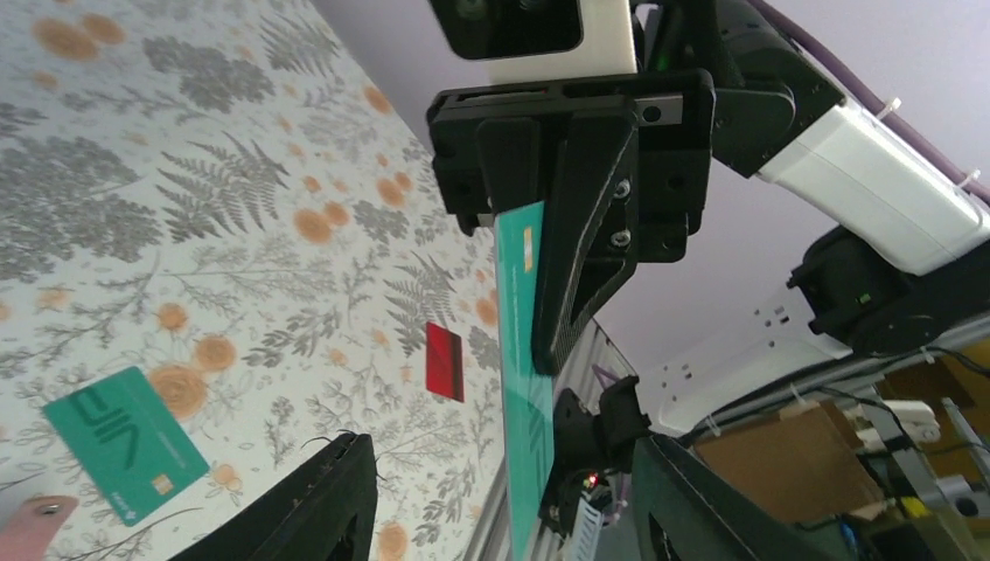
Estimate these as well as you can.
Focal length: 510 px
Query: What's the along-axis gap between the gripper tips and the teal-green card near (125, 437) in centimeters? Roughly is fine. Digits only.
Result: 16
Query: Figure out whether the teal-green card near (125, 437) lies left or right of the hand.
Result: left
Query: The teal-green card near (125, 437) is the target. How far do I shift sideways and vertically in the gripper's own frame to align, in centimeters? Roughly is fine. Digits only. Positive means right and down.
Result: [-23, 15]
